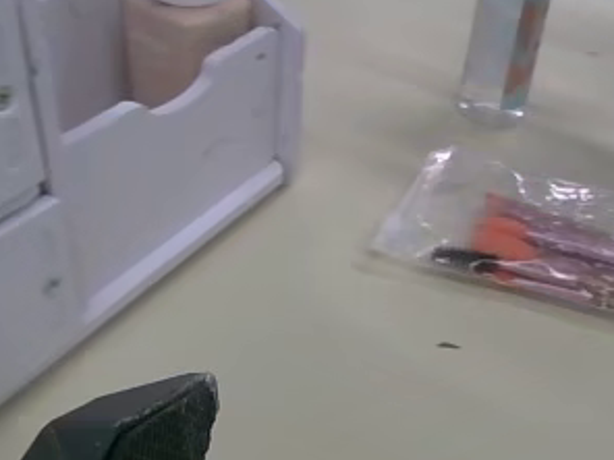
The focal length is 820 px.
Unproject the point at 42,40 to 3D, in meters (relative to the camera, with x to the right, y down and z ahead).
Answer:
(-0.059, -0.043, 0.199)

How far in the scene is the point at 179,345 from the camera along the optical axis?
0.866 feet

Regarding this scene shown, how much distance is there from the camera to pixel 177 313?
0.904 ft

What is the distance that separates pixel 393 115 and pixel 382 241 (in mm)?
97

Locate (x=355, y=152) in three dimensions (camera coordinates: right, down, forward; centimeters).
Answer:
(2.2, -3.3, 35.9)

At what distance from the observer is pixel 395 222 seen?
31.9 cm

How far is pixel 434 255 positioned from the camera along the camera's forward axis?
0.988ft

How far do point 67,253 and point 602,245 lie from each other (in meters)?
0.195

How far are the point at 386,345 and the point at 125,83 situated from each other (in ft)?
0.424

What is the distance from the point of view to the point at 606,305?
0.281 m

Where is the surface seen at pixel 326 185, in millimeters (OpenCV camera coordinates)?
(8, -18, 338)

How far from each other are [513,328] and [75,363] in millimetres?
141

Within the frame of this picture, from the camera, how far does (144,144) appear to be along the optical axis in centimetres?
25.4

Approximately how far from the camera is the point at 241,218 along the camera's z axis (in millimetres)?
318

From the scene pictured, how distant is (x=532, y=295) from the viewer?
286 millimetres

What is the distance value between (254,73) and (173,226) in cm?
6.0

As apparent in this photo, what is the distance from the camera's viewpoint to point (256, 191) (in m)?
0.311
